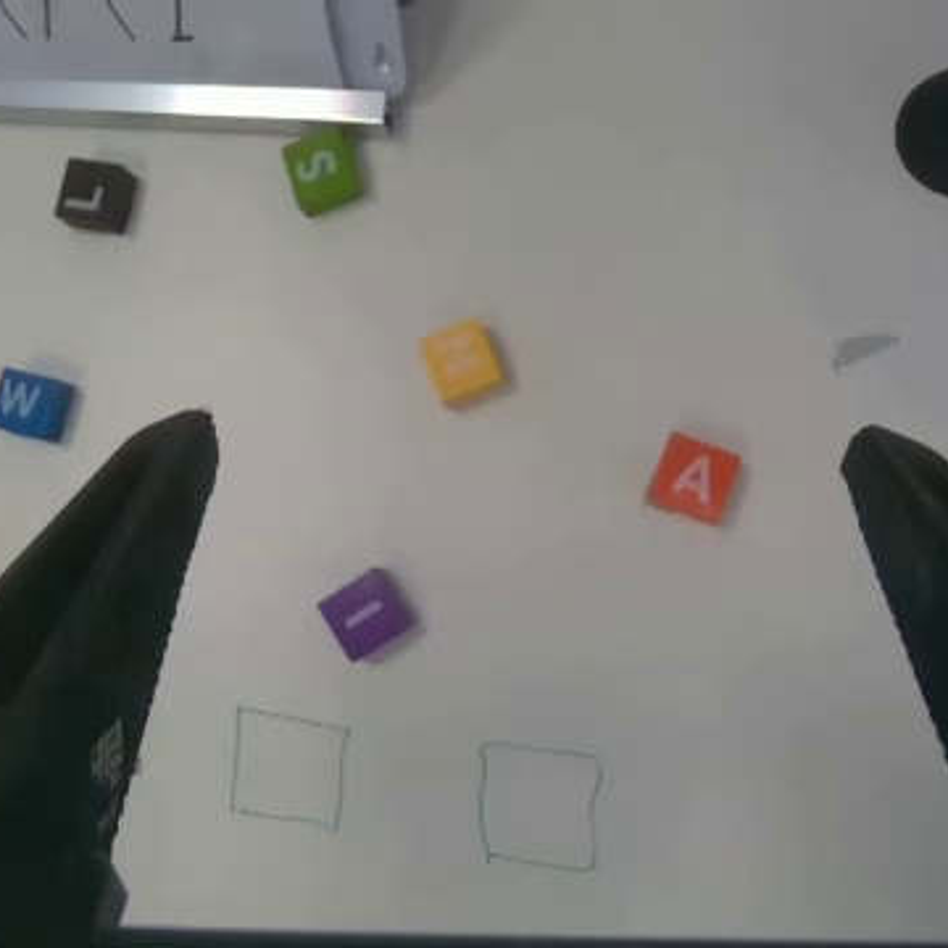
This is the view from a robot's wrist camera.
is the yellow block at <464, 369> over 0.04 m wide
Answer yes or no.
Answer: No.
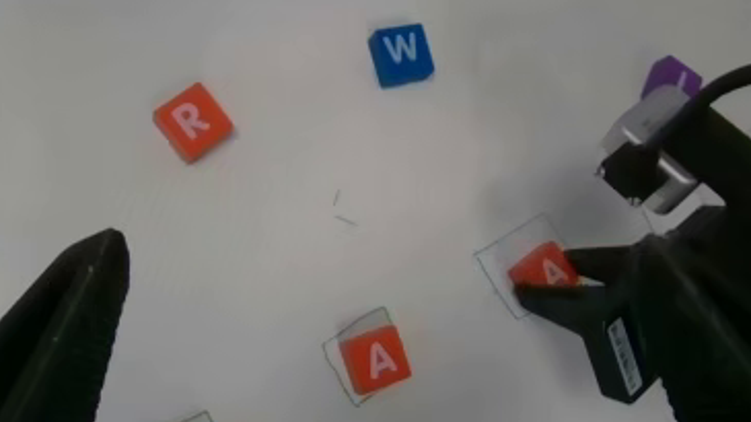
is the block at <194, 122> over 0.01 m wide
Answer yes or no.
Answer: Yes.
